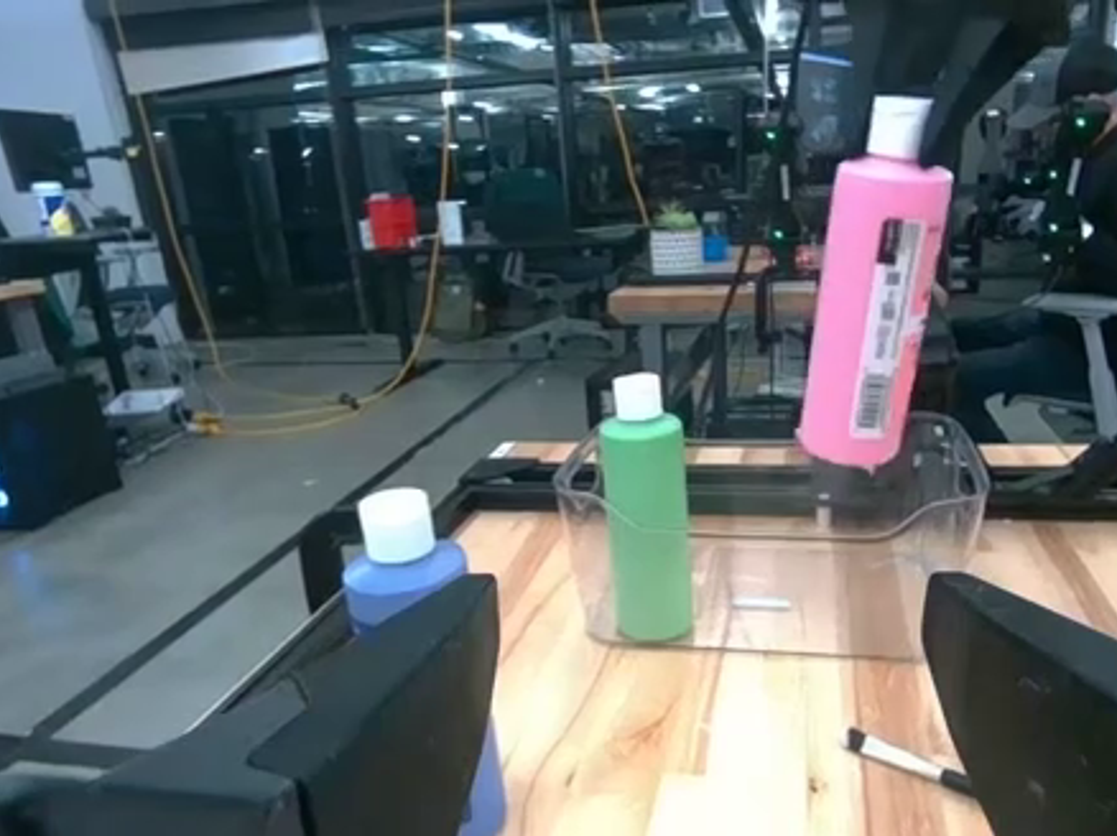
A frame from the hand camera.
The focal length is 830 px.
Q: Which way would a fan aimed from the green bottle at (x=646, y=521) at the pink bottle at (x=876, y=281) push the air, right or left as seen by the camera?
A: Right.
Q: If the arm slides the green bottle at (x=646, y=521) to the left in the image, does that move it toward or away from the pink bottle at (x=876, y=281)?
A: Away from.
